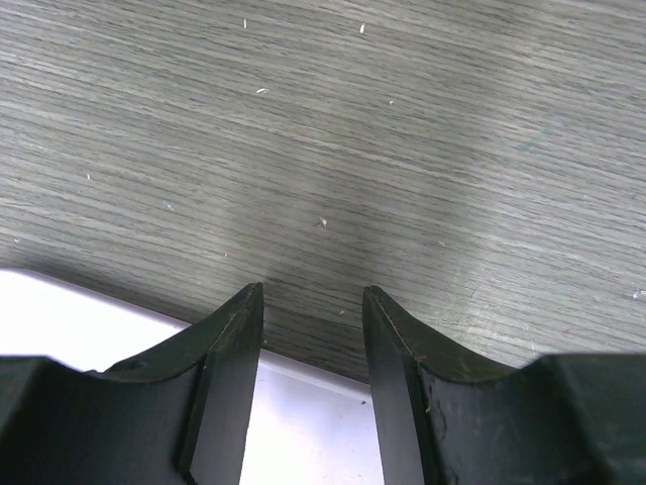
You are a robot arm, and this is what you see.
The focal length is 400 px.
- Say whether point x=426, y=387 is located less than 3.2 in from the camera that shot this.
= Yep.
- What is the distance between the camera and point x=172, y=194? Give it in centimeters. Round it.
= 15
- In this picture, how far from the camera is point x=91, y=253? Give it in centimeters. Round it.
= 16
